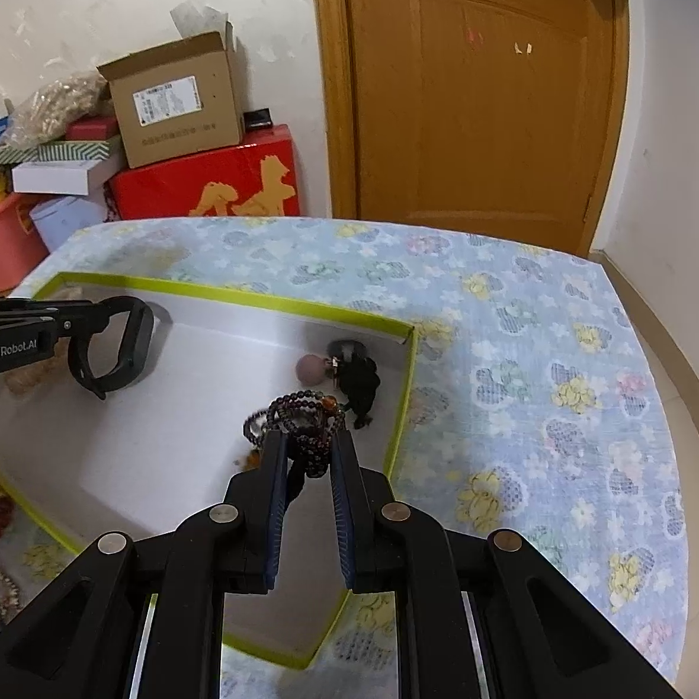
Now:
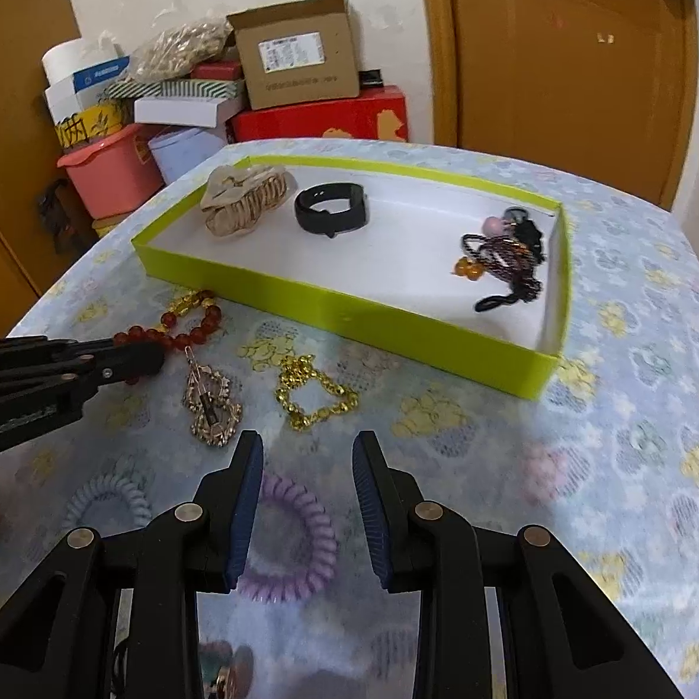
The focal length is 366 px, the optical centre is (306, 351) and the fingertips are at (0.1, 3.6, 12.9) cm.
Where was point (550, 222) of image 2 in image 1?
[398, 349]
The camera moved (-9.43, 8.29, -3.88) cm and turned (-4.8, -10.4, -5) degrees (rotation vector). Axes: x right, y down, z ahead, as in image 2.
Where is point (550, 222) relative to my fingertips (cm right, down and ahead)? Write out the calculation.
Match in image 1: (398, 349)
Lens distortion: too large to triangulate
Depth by eye ≈ 20.4 cm
Right of the camera ≈ 17.2 cm
Down from the camera ≈ -9.1 cm
Offset = (right, down, depth) − fingertips = (17.2, -9.1, 20.4) − (0.1, 3.6, 12.9) = (17.1, -12.7, 7.5) cm
Would closing now pinch that exact spot? no
